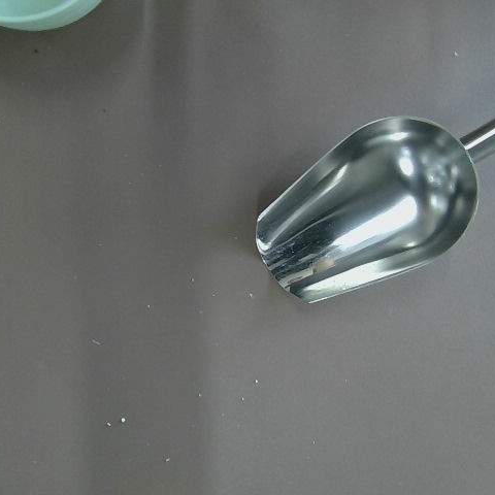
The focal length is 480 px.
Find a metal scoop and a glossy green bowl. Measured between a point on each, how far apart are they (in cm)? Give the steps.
Metal scoop: pixel (387, 201), depth ≈ 31.4 cm
Glossy green bowl: pixel (47, 18), depth ≈ 30.2 cm
Difference across the image ≈ 24.7 cm
Depth difference = 31.4 - 30.2 = 1.2 cm
Total distance = √(difference across the image² + depth difference²) = √(24.7² + 1.2²) = 24.7 cm
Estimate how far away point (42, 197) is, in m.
0.349
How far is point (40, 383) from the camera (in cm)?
35.4
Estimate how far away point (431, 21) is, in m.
0.341
